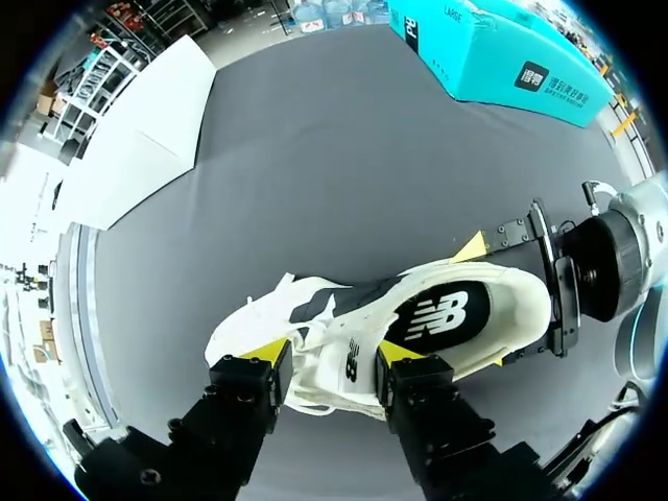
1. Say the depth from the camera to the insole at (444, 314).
About 6.3 inches.
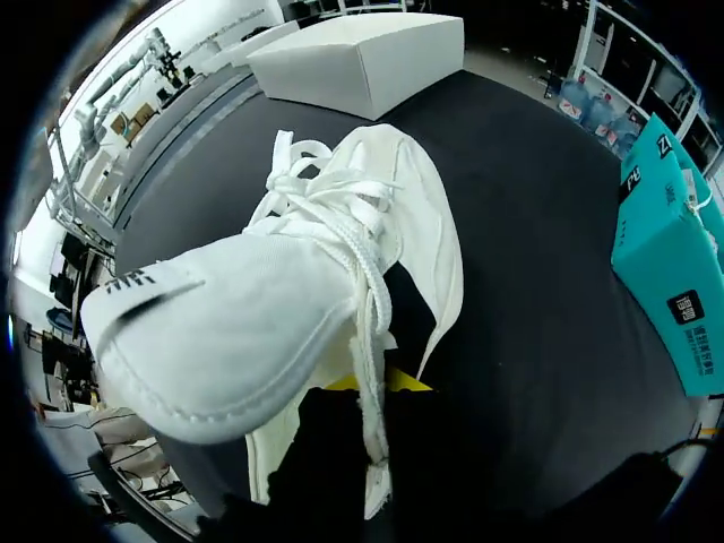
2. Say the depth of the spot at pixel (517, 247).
About 8.7 inches.
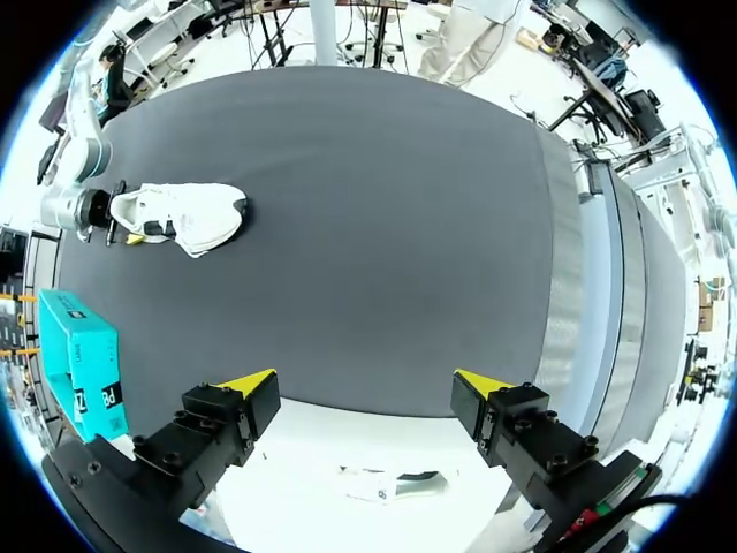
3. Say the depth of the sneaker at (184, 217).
About 10.8 inches.
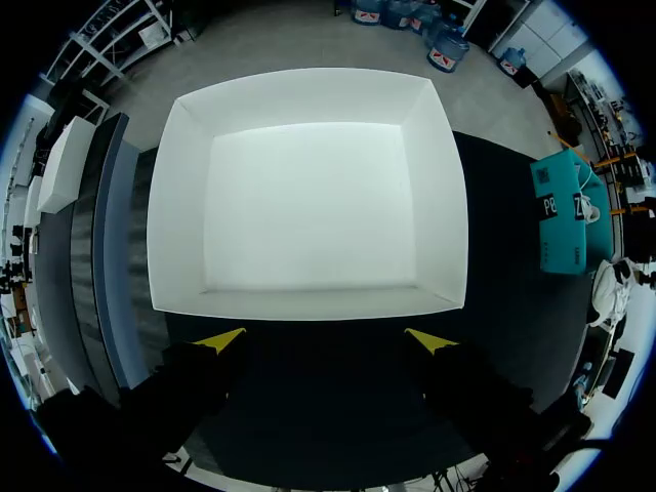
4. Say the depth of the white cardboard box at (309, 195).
About 13.6 inches.
